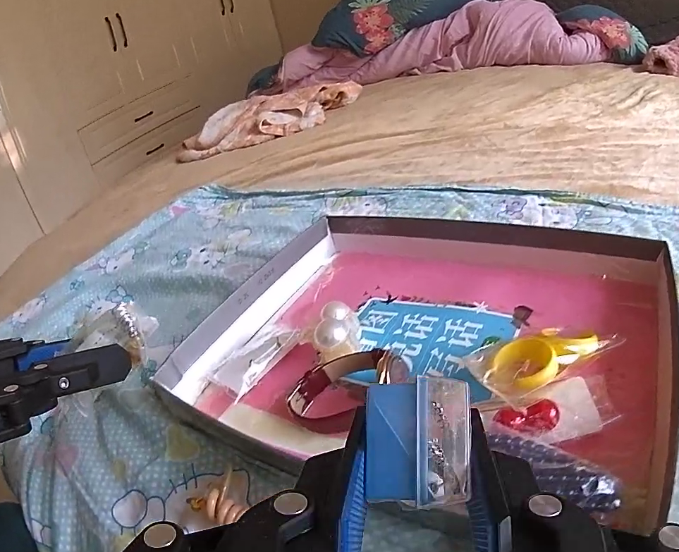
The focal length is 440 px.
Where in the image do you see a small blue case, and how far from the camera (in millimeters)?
(400,452), 92 millimeters

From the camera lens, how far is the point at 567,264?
0.961ft

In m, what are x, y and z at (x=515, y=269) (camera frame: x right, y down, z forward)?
(0.136, -0.006, 0.316)

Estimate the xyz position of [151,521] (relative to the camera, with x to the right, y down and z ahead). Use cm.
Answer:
(-12.7, 14.9, 22.5)

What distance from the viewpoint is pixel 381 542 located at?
0.178m

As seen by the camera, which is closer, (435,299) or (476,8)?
(435,299)

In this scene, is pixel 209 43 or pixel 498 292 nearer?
pixel 498 292

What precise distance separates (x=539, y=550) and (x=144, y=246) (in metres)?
0.656

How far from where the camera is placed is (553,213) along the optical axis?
15.00 inches

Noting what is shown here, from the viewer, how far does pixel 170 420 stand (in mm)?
282

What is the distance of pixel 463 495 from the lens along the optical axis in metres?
0.087

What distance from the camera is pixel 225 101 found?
2.542 m

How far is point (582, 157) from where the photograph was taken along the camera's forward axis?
19.15 inches

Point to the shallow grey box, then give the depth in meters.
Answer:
[668, 346], 0.188 meters

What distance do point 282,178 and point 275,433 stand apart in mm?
513

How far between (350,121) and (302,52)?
641 mm

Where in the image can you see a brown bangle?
[311,390]

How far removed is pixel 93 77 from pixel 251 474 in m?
2.324

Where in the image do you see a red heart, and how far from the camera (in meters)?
[527, 416], 0.184 meters

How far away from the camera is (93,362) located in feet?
0.587

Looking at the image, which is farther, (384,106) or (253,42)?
(253,42)
